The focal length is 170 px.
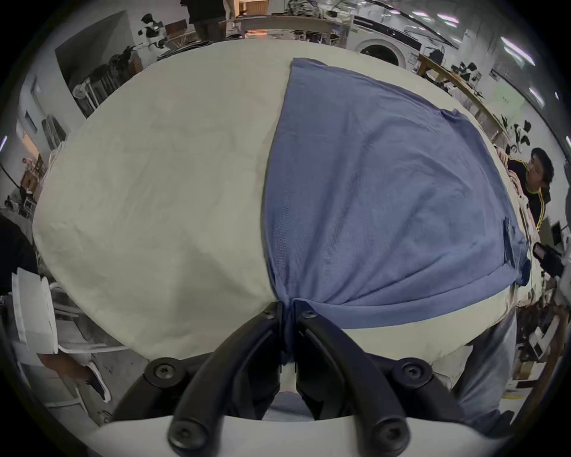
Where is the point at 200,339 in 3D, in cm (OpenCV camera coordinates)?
(-7.5, 9.6, 11.6)

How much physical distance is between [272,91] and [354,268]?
0.827ft

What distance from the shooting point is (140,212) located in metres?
0.127

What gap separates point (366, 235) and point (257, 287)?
0.329 ft

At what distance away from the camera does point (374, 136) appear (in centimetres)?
17.4

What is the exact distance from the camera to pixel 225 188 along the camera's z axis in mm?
144

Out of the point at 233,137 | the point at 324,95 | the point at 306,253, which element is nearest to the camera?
the point at 306,253

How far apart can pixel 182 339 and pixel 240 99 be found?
286 mm

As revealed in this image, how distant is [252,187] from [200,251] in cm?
7.2

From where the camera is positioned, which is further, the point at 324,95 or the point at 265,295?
the point at 324,95

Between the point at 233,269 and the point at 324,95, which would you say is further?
the point at 324,95

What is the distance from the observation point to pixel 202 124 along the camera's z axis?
16.0cm

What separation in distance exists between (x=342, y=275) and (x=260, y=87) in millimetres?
273

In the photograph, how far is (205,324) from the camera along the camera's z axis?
0.393 ft

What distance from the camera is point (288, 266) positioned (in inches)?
4.94

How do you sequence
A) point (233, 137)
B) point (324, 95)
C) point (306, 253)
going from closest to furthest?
point (306, 253) → point (233, 137) → point (324, 95)

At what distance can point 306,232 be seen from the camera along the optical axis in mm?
127

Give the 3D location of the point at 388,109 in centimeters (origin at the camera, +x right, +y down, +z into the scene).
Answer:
(17.4, -20.3, 20.5)

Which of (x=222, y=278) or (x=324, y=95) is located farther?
(x=324, y=95)

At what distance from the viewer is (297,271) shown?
4.77 inches

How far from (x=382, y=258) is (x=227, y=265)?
0.131m

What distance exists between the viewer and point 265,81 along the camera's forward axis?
0.675ft

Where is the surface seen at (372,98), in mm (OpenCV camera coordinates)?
(153, -232, 215)
